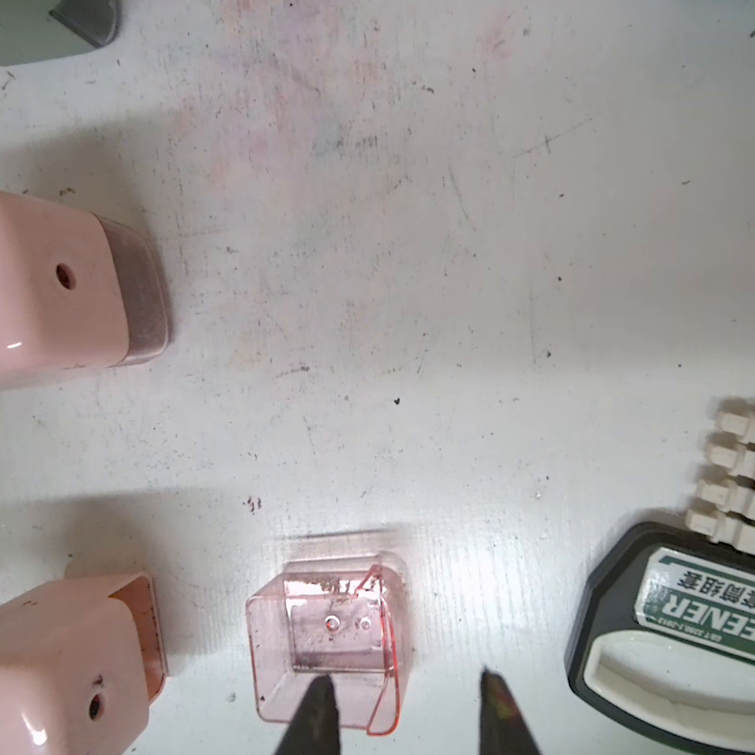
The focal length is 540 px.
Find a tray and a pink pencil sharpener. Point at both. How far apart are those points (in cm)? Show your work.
Tray: pixel (331, 650), depth: about 24.1 cm
Pink pencil sharpener: pixel (19, 708), depth: about 18.0 cm
Offset across the image: about 9.7 cm
Depth offset = 24.1 - 18.0 = 6.1 cm
Distance = sqrt(offset across the image^2 + depth offset^2) = sqrt(9.7^2 + 6.1^2) = 11.5 cm
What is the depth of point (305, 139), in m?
0.230
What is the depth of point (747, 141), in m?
0.202
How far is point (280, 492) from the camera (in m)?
0.244
